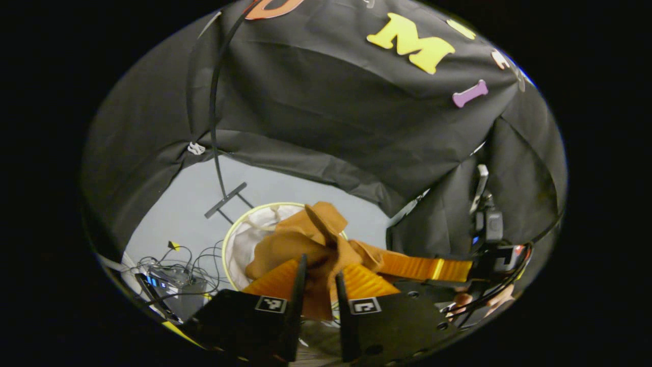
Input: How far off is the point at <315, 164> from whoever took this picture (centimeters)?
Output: 94 cm.
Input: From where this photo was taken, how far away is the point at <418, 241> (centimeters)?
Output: 82 cm.
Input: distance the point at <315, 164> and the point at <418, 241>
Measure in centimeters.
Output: 83 cm.
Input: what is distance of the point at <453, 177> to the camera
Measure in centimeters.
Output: 74 cm.
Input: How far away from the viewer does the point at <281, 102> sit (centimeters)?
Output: 61 cm.
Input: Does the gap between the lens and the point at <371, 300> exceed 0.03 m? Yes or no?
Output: Yes.
